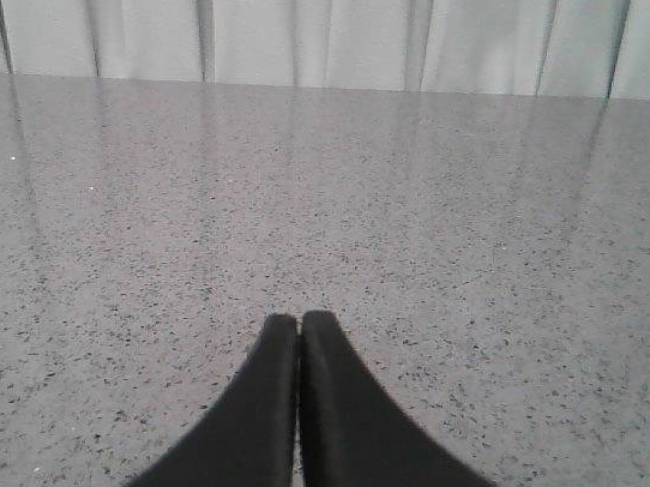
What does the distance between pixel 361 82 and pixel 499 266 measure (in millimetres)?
426

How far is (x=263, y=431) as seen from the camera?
77mm

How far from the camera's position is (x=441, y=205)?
440 millimetres

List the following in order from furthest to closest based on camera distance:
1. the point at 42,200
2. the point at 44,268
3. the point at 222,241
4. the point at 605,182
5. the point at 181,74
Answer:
the point at 181,74 > the point at 605,182 > the point at 42,200 > the point at 222,241 > the point at 44,268

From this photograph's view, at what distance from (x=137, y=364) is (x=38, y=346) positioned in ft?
0.161

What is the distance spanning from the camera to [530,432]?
9.85 inches

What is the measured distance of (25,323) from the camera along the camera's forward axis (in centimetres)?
29.0

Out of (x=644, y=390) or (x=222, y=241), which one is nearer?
(x=644, y=390)

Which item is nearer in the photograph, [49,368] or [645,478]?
[645,478]

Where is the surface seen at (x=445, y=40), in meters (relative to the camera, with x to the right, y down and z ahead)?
(0.143, -0.243, 0.702)

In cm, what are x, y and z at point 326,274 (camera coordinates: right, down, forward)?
(0.1, 1.8, 34.5)

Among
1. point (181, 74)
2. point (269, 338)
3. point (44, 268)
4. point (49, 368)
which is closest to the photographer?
point (269, 338)

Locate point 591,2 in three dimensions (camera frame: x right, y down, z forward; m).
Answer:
(0.310, -0.280, 0.693)

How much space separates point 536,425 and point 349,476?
8.27 inches

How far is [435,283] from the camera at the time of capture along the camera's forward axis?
343 mm

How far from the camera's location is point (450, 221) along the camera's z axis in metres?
0.417

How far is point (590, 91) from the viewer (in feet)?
2.440

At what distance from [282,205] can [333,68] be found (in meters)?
0.351

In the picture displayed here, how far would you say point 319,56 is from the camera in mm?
718

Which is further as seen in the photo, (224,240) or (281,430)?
(224,240)

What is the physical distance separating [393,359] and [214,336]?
0.284 feet

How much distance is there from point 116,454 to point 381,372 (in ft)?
0.381

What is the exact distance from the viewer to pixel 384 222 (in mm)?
410
